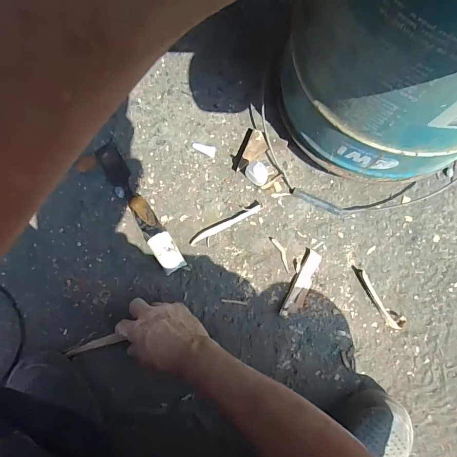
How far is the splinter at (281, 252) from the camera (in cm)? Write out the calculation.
Edge pixels: (271, 237), (289, 272)
True span ≈ 5.9 cm
Apparent span = √((289 − 271)² + (272 − 237)²) = 39 px
Focal length ≈ 360 px
Depth = focal length × true span ÷ apparent span = 360 × 5.9 ÷ 39 = 54.5 cm
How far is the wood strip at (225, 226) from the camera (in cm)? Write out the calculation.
Edge pixels: (189, 243), (261, 205)
True span ≈ 12.2 cm
Apparent span = √((261 − 189)² + (243 − 205)²) = 81 px
Depth = focal length × true span ÷ apparent span = 360 × 12.2 ÷ 81 = 54.2 cm
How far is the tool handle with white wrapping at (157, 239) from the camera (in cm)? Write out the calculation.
Edge pixels: (132, 196), (177, 270)
True span ≈ 12.7 cm
Apparent span = √((177 − 132)² + (270 − 196)²) = 87 px
Depth = focal length × true span ÷ apparent span = 360 × 12.7 ÷ 87 = 52.6 cm
